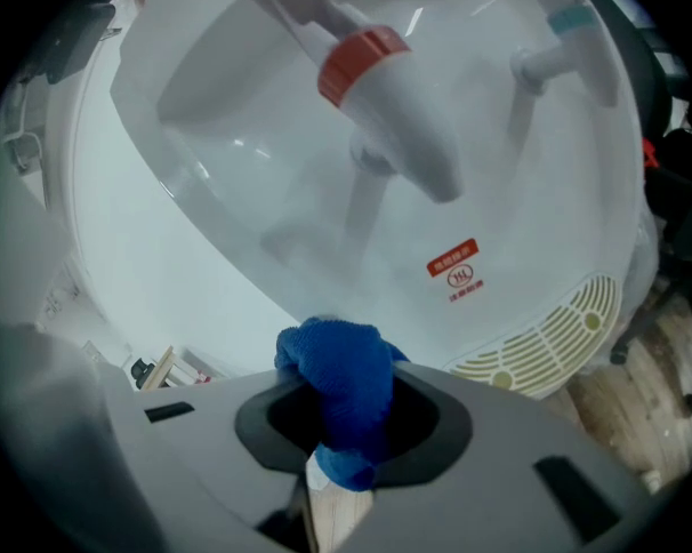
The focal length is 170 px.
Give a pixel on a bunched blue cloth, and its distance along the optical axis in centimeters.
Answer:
[340, 381], 6.8 centimeters

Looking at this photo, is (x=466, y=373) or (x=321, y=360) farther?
(x=466, y=373)

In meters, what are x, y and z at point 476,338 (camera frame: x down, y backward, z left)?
(0.061, -0.137, -0.126)

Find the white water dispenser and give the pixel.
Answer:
[275,239]

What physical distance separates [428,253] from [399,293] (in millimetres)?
36

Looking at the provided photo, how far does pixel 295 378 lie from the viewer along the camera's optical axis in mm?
74

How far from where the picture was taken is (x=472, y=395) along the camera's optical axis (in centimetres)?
5.3

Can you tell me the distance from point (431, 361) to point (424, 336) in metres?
0.040

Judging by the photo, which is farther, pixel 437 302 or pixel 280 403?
pixel 437 302

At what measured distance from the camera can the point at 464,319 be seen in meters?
0.127

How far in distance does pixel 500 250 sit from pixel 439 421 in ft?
0.372

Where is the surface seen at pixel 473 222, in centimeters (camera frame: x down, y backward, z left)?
(-3.4, -9.0, -7.9)

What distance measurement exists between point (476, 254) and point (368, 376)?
10.2 centimetres

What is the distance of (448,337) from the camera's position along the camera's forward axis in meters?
0.137

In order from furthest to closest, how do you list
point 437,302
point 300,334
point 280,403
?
point 437,302 > point 300,334 > point 280,403

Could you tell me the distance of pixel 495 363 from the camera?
4.91 inches

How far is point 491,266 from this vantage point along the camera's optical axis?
0.332 ft

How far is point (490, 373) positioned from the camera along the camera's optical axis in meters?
0.123

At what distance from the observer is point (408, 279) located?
0.115 meters
